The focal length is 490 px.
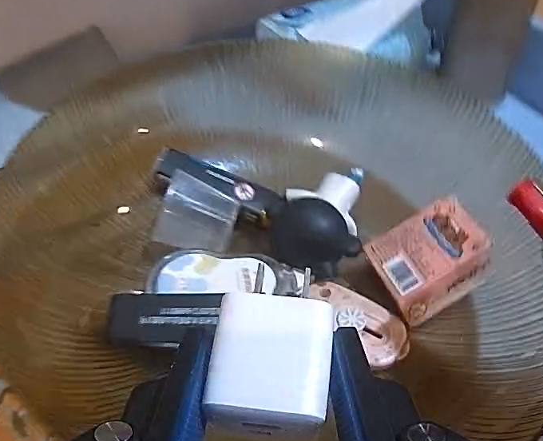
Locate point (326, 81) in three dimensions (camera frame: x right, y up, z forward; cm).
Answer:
(3.5, 8.8, 30.2)

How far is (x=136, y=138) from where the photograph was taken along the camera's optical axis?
259mm

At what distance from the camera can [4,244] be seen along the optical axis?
0.593ft

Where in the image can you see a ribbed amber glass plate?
(521, 322)

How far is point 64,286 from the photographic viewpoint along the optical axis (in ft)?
0.668

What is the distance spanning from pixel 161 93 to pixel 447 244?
173 millimetres

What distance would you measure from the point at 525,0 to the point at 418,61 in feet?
0.381

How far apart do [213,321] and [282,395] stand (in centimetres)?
10.5

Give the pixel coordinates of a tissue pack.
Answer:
(353, 18)

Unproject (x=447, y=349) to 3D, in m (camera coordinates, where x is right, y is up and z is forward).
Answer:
(0.085, -0.062, 0.220)

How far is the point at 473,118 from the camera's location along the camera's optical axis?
0.262m

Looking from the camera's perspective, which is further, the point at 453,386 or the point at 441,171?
the point at 441,171

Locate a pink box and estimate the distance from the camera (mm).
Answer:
(429,258), 233 mm

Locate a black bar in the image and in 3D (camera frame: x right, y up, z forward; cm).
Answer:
(153, 318), at (-4.9, -4.1, 20.0)

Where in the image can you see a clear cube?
(197, 214)

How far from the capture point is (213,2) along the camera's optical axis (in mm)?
432

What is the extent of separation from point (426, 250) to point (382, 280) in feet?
0.089

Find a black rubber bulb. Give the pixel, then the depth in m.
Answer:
(321, 230), 0.239 m

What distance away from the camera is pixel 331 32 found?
1.160ft

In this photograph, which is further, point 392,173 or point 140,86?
point 392,173

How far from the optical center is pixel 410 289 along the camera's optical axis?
0.226m

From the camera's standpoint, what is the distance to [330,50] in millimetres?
292

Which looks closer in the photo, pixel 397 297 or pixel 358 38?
pixel 397 297
